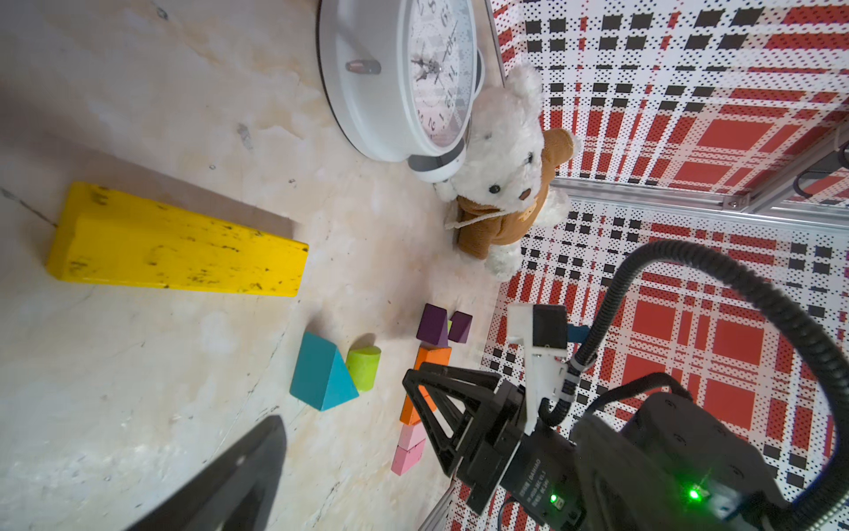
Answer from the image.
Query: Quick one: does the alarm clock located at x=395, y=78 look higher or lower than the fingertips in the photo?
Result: higher
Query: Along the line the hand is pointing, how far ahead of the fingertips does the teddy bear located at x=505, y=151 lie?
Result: 23.4 cm
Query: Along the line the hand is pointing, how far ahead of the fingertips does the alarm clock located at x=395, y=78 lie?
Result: 11.9 cm
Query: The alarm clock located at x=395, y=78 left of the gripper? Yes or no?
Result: yes
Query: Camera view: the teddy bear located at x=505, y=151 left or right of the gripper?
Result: right
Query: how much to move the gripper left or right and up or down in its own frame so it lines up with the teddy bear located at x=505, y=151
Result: right by 7.3 cm, up by 4.9 cm
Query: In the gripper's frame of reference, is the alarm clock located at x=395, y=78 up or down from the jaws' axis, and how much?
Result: up by 9.8 cm
